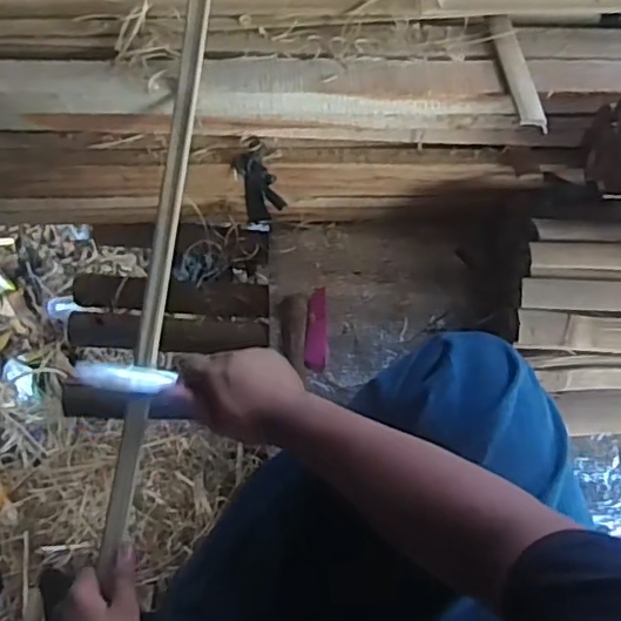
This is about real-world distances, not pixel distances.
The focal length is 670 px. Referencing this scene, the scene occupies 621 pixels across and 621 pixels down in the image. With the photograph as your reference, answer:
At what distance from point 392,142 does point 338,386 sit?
0.911 feet

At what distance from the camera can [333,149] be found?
0.74 metres

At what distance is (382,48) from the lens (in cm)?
70.5

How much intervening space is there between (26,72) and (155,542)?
0.69 m

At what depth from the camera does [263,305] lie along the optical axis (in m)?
0.78

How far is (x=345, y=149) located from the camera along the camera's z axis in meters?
0.75

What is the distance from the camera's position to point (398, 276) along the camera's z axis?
79.3 cm

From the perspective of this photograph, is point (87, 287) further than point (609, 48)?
Yes

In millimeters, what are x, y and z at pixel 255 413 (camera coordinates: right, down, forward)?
(-48, 91, 584)

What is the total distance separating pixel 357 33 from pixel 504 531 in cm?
52.3

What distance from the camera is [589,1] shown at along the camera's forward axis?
724 millimetres

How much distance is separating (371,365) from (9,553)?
0.67m

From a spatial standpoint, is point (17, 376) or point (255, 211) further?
point (17, 376)

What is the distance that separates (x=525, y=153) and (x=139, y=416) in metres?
0.51

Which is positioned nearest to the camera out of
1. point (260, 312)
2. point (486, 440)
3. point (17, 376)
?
point (486, 440)

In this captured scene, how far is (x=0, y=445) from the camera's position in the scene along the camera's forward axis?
1.11 meters

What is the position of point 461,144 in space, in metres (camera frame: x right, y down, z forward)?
(0.168, -0.183, 0.744)

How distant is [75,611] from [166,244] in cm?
33.0

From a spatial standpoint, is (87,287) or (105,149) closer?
(105,149)

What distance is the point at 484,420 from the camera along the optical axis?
21.48 inches

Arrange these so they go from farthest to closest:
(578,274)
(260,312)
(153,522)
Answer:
(153,522), (260,312), (578,274)

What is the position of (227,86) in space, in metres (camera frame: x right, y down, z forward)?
(-0.082, -0.221, 0.664)

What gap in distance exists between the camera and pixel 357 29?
0.71 m
